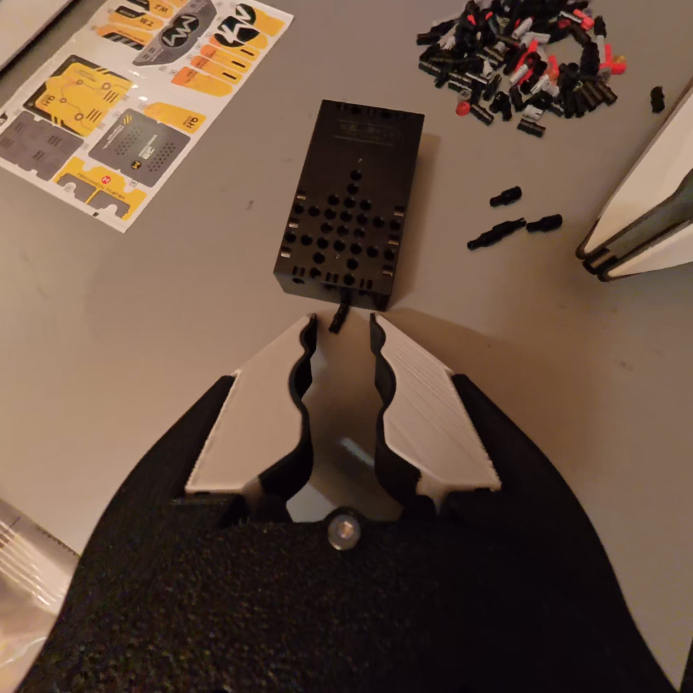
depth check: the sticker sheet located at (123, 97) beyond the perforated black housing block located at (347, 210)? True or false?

True

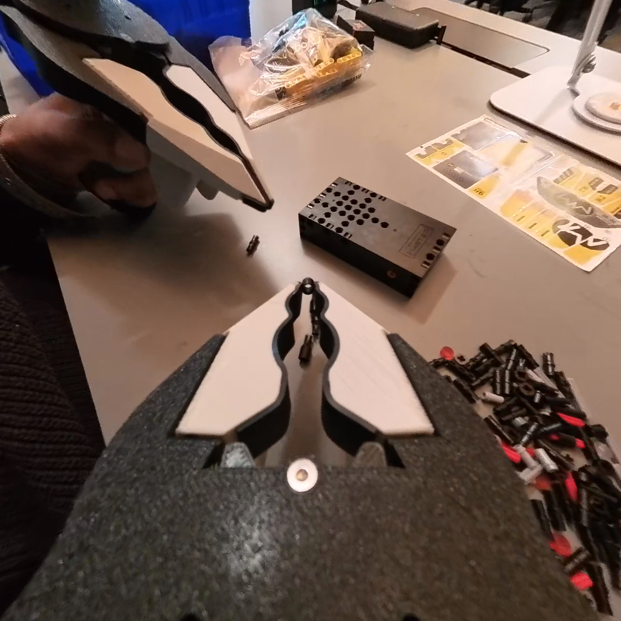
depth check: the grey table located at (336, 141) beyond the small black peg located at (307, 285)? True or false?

True

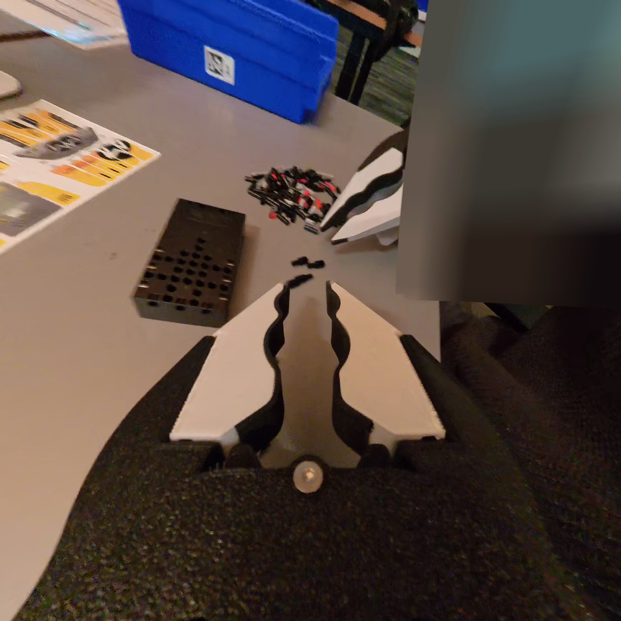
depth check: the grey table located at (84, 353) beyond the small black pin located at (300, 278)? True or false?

False

